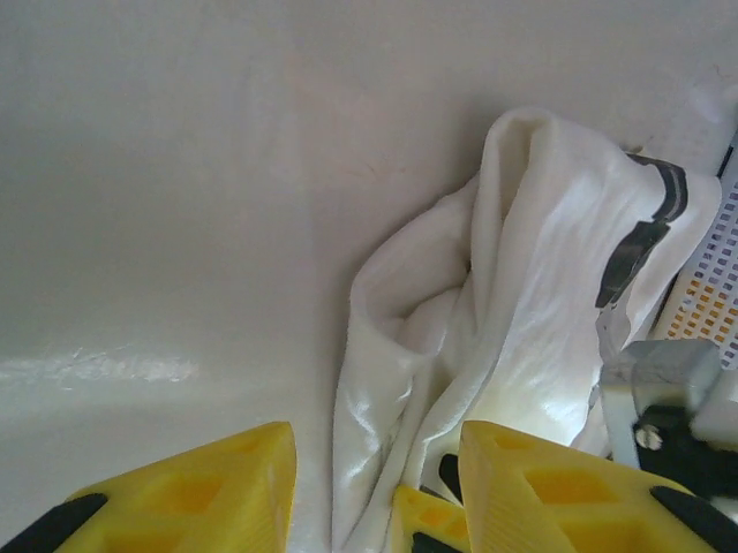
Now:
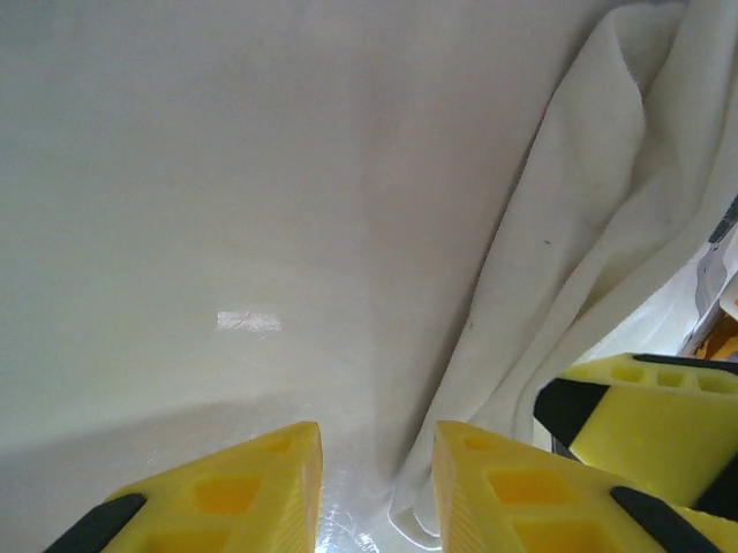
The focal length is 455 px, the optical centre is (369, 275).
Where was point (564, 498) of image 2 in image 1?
on the gripper
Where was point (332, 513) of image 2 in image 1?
out of view
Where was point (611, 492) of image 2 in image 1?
on the gripper
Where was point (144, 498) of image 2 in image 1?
on the gripper
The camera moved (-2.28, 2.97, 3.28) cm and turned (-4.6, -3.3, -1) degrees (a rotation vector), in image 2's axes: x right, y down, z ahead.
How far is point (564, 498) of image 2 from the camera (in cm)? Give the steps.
In image 1: it moves with the camera, so can't triangulate
Depth by eye: about 6.5 cm
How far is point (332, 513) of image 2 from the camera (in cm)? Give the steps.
In image 1: out of view, so can't triangulate
Depth by eye: about 16.4 cm
